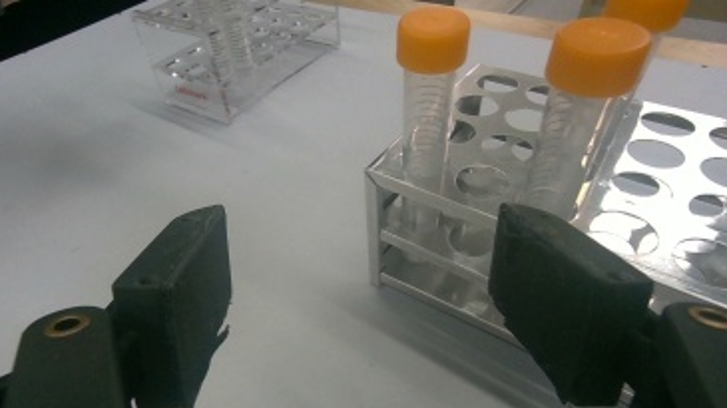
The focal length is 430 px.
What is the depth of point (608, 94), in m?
0.103
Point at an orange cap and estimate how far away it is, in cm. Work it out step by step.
Location: (435, 28)
Edge pixels: (397, 39), (467, 39)
Span in the image = 467 − 397 = 70 px
Physical span ≈ 1.9 cm
Depth = focal length × physical span ÷ span in the image = 430 × 1.9 ÷ 70 = 11.7 cm
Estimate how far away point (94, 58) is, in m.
0.443
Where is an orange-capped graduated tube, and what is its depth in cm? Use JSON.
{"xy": [602, 44], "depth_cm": 9.9}
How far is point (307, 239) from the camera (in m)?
0.244
